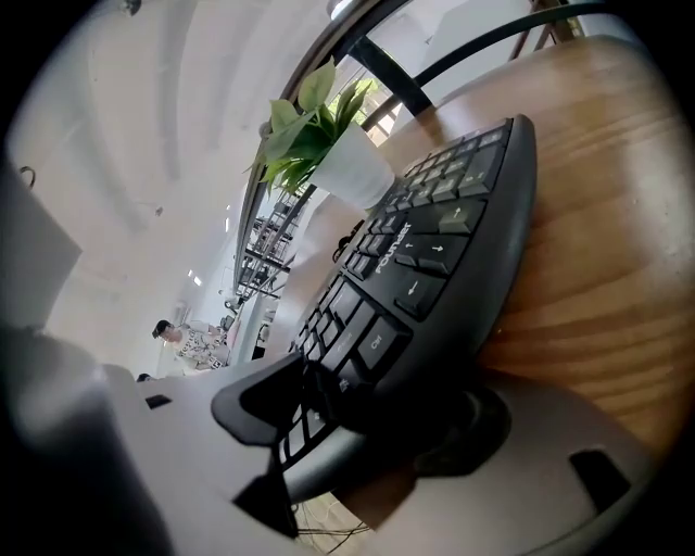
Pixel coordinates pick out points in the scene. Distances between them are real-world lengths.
[INFO] distance between the point at [339, 179] and the point at [357, 181]: 26 mm.
[INFO] farthest of the point at [291, 311] and the point at [339, 179]: The point at [291, 311].
[INFO] camera range to the point at [377, 160]: 198 mm.
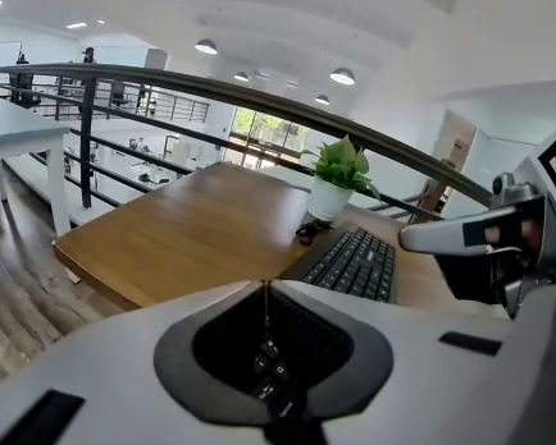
[INFO] distance between the point at [295, 273] and the point at [441, 178]: 863 mm.
[INFO] farthest of the point at [365, 249] and the point at [295, 273]: The point at [365, 249].
[INFO] camera range to the point at [204, 197]: 382 mm.
